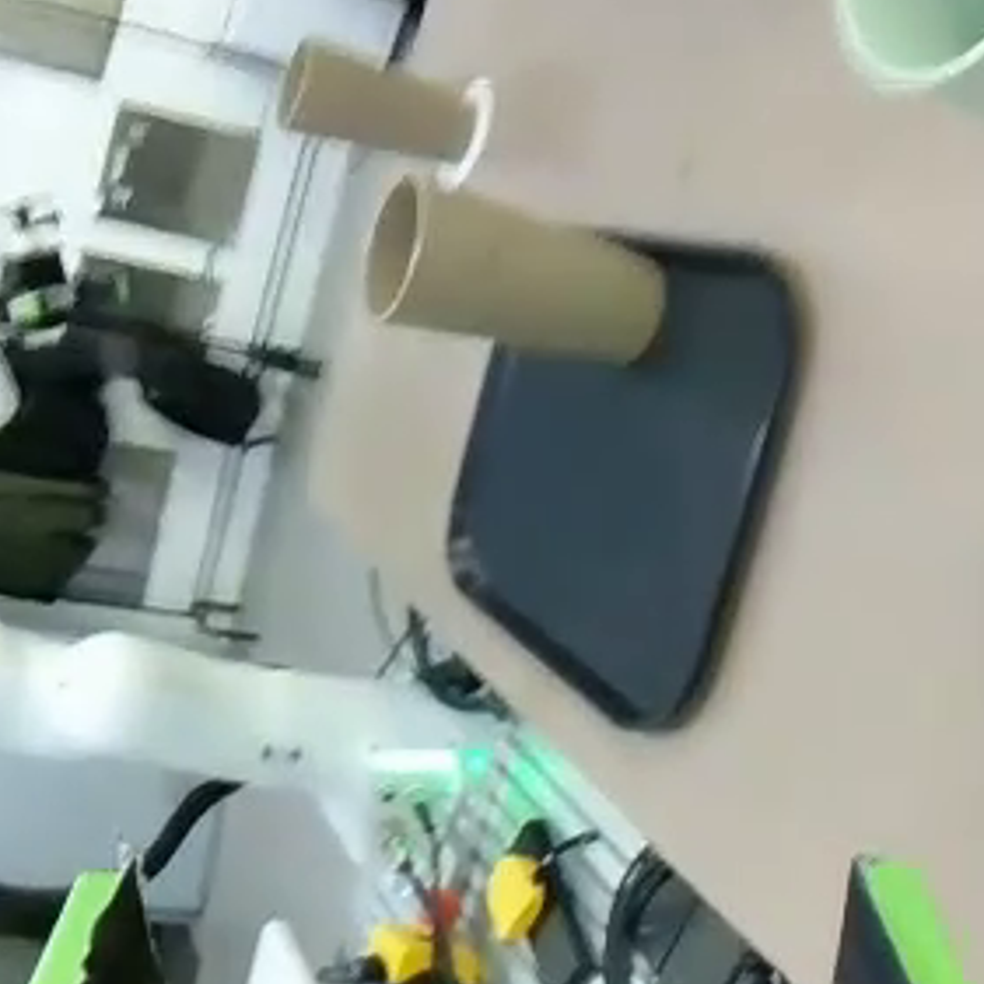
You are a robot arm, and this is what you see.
(1) Is the tan cup at pixel <463, 260> small enough across to fit a 6 inches opening? Write 1 for yes and 0 for no.
Solution: 1
(2) How long does the tan cup at pixel <463, 260> measure from end to end?
Solution: Roughly 6.8 inches.
